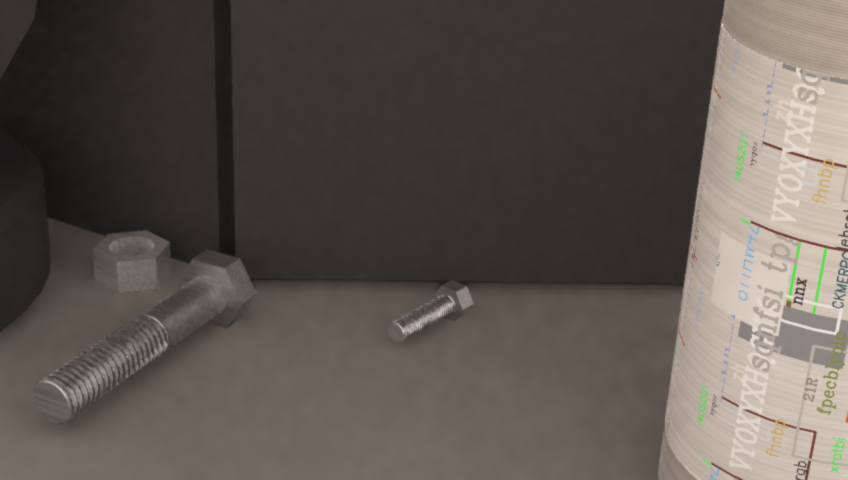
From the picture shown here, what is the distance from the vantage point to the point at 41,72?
41.0 cm

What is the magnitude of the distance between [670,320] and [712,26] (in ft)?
0.276

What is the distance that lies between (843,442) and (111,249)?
0.720 ft

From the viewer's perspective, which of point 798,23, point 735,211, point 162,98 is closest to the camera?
point 798,23

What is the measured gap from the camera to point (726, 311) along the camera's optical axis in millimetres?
274

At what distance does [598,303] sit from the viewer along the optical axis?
15.60 inches

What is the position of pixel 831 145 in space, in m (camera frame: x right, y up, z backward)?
(0.074, 0.017, -0.247)

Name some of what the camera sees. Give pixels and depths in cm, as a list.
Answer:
- bolt (433,311): 37.4 cm

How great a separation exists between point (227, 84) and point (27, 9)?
61mm

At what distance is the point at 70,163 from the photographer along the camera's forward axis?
41.8 centimetres

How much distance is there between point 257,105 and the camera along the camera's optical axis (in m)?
0.371

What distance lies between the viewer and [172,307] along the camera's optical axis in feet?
1.156

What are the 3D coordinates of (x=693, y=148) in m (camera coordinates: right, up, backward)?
(0.077, 0.026, -0.384)

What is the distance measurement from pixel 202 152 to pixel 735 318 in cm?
17.7

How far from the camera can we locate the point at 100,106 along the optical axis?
1.321 ft

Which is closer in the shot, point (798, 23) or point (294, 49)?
point (798, 23)

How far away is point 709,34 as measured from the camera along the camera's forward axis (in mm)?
370
